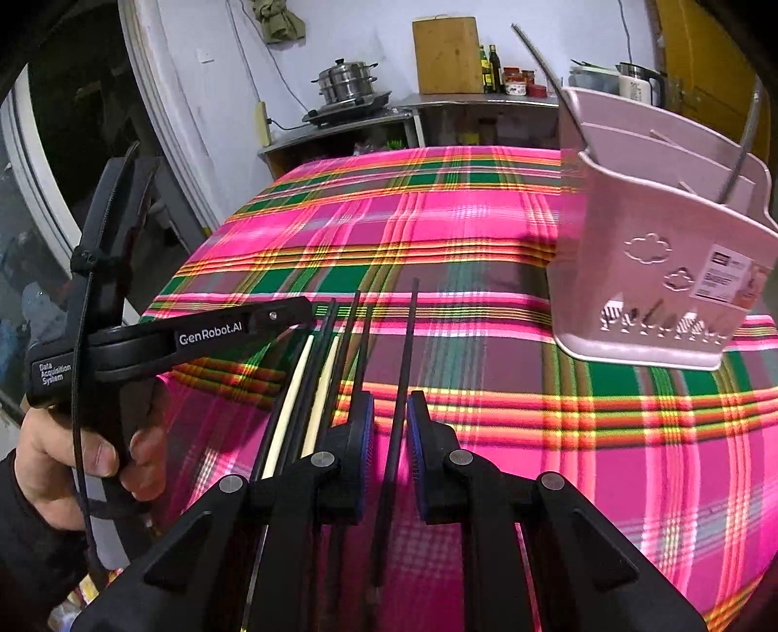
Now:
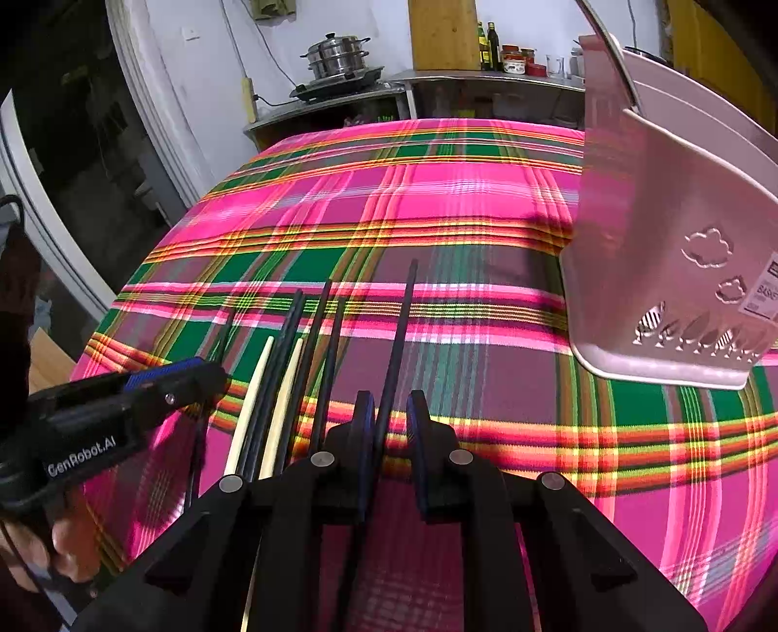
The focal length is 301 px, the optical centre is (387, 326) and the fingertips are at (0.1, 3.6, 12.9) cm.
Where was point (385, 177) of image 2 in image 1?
[400, 204]
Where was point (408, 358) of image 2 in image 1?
[425, 348]
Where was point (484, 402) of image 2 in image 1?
[484, 381]
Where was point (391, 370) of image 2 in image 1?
[404, 364]
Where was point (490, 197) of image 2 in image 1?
[490, 220]
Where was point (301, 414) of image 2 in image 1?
[340, 393]
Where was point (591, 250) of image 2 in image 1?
[566, 260]
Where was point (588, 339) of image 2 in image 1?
[566, 330]
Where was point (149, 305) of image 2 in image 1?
[188, 312]
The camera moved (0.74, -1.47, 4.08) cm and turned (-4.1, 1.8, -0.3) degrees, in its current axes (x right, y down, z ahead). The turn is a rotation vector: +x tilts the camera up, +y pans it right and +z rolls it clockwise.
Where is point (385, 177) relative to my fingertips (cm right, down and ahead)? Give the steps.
Same point in image 1: (400, 204)
Lens distortion: small
Corrected for the turn = (400, 204) rotated by (4.1, -1.8, 0.3) degrees = (392, 178)
Parallax in x = 392 − 385 = 7 px, too small to triangulate
Depth ≈ 26.7 cm
Right of the camera ≈ -0.1 cm
Down from the camera ≈ -14.6 cm
From the fingertips = (right, down, depth) − fingertips = (-0.1, -14.6, 26.7) − (0.1, 3.6, 12.9) = (-0.2, -18.2, 13.8) cm
If I closed now, would that point be between the fingertips? no
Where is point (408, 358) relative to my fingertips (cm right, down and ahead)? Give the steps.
Same point in image 1: (425, 348)
Lens distortion: small
Corrected for the turn = (425, 348) rotated by (4.1, -1.8, 0.3) degrees = (415, 327)
Parallax in y = 327 − 358 = -31 px
Pixels from centre = 327 − 326 = 1 px
Depth = (focal length × move down − pixels from centre × move ahead) / parallax = (301 × (-1.47) − 1 × 4.08) / (-31) = (-442.47 − 4.08) / (-31) = -446.55 / (-31) = 14.4 cm
Right of the camera = (x − centre x) × depth / focal length = (408 − 387) × 14.4 / 301 = 1.0 cm
Down from the camera = (y − centre y) × depth / focal length = (358 − 326) × 14.4 / 301 = 1.5 cm
From the fingertips = (right, down, depth) − fingertips = (1.0, 1.5, 14.4) − (0.1, 3.6, 12.9) = (0.9, -2.1, 1.5) cm
If I closed now, would that point be between the fingertips? no
